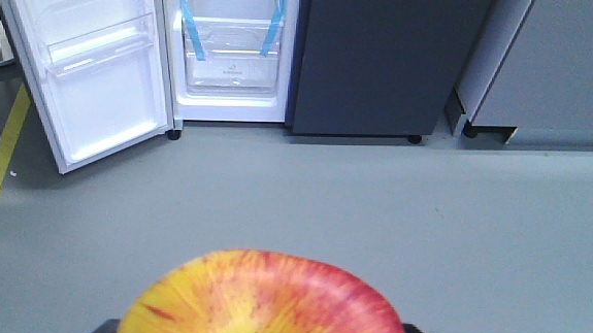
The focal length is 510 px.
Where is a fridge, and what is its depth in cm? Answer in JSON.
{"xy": [117, 71], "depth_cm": 135.0}
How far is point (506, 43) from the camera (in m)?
1.446
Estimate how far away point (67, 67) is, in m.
1.224
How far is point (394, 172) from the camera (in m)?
1.634
